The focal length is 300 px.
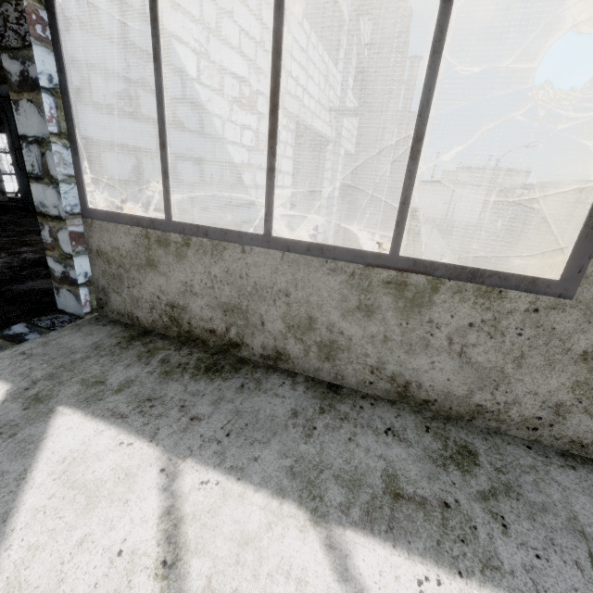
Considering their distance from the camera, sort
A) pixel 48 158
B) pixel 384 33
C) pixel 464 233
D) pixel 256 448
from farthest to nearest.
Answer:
pixel 464 233 → pixel 384 33 → pixel 48 158 → pixel 256 448

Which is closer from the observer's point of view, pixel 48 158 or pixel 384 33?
pixel 48 158

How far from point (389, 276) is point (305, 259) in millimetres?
472

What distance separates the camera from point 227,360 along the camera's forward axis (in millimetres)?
2023

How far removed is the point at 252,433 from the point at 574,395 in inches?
62.4

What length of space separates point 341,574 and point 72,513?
967mm

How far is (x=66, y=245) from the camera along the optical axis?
85.7 inches

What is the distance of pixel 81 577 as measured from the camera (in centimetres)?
91

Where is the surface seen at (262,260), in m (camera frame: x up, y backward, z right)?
(0.22, -1.79, -0.20)

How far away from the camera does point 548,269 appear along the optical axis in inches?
1121

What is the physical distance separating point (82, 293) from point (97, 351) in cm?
61

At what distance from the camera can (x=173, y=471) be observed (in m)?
1.25

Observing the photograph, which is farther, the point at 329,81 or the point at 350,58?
the point at 350,58

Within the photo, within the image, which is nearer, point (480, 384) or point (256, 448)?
point (256, 448)

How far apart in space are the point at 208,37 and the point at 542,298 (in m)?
3.72

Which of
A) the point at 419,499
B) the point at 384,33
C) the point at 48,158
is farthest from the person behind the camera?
the point at 384,33

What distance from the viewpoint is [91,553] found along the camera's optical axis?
965 mm

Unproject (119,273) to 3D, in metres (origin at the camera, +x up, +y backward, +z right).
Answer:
(0.17, -2.24, -1.33)

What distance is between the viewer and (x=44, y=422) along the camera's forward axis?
1429 millimetres

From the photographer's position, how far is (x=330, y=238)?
33.1 feet

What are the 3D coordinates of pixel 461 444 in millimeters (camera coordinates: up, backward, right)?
(-758, -1521, 848)

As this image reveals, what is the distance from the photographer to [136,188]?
2586mm

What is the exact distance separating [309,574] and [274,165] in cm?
173
